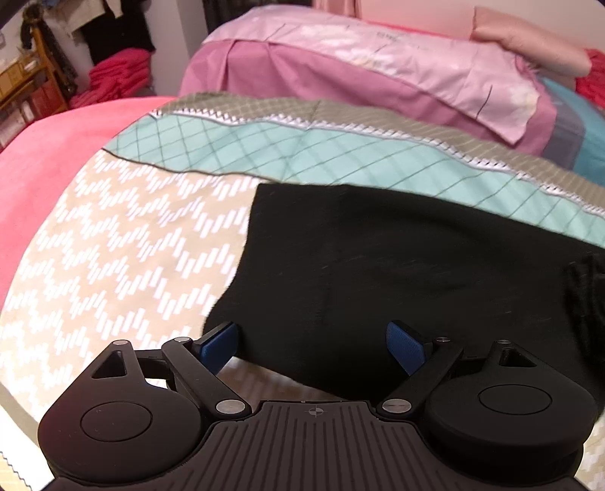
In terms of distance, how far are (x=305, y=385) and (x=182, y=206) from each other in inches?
6.96

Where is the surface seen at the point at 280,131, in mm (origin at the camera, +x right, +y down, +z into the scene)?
(-34, -128, 270)

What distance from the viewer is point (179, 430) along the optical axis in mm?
49

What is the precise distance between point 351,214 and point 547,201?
0.23 meters

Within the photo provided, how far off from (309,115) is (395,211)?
162 mm

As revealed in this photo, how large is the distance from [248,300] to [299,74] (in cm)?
68.2

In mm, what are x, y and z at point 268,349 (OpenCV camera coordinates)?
(-27, 56, 164)

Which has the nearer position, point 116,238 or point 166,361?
point 166,361

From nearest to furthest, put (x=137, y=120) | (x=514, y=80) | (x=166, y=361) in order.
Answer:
1. (x=166, y=361)
2. (x=137, y=120)
3. (x=514, y=80)

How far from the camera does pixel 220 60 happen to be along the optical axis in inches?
25.53

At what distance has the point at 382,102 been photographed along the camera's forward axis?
0.63 metres

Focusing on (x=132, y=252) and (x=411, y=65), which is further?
(x=411, y=65)

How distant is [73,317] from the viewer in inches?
6.55

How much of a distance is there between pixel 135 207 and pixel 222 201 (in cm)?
9.4

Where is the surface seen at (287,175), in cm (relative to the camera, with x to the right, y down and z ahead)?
(-2.2, -6.9, 23.5)

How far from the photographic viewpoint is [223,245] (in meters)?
0.21

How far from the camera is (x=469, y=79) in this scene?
53.4 centimetres

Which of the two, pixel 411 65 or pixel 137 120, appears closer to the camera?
pixel 137 120

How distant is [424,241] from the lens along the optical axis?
0.644ft

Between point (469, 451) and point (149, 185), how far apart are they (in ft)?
0.98

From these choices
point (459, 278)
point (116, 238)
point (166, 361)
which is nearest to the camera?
point (166, 361)

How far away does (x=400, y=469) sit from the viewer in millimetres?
41

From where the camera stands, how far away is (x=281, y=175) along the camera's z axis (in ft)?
0.78
